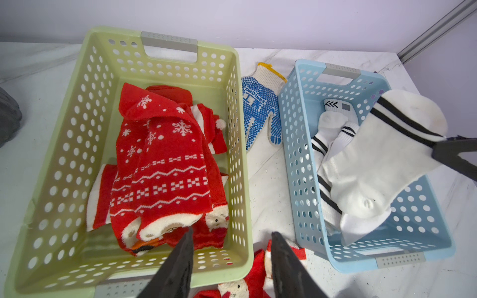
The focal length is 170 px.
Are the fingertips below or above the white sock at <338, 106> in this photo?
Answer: below
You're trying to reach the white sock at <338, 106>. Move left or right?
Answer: right
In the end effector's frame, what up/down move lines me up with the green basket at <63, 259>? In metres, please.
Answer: down 0.097
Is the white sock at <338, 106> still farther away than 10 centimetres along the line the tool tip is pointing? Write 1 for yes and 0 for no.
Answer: 1
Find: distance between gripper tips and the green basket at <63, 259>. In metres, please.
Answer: 0.215
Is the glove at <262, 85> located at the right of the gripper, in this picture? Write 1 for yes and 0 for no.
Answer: 1
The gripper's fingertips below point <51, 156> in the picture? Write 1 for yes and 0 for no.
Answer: 1
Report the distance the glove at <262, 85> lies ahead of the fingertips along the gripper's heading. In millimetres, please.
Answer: 311
